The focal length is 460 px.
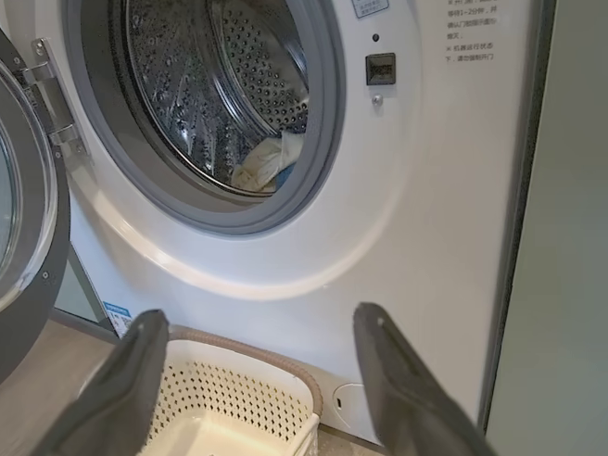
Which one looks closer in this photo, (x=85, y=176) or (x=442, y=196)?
(x=442, y=196)

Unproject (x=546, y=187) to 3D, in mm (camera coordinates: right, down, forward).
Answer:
(159, -26, 313)

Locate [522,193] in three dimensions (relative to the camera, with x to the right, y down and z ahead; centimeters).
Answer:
(14.9, -2.3, 32.4)

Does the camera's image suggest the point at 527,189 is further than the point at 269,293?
No

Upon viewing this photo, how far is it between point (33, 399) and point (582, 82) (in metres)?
0.89

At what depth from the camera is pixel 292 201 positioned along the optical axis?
0.44 m

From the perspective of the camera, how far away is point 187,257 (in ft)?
1.84

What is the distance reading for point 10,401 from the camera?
746 millimetres

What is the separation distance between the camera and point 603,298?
33.3cm

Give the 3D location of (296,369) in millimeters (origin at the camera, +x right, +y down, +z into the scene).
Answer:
(-10, 169, 523)

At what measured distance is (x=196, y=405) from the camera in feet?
2.13

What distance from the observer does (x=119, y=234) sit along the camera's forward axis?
1.913ft

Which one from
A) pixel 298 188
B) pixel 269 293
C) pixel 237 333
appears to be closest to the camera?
pixel 298 188

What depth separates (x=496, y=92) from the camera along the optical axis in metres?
0.30

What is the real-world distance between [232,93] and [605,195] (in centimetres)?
53.1

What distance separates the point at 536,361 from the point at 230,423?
0.42m

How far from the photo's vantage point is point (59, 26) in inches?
18.19

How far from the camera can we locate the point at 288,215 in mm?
455

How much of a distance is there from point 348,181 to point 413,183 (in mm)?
65

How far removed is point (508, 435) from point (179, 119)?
1.792ft

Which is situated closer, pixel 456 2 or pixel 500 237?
pixel 456 2

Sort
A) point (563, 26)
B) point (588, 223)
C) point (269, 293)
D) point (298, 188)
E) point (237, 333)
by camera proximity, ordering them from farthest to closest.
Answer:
point (237, 333) → point (269, 293) → point (298, 188) → point (588, 223) → point (563, 26)

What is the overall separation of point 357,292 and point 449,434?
373 millimetres
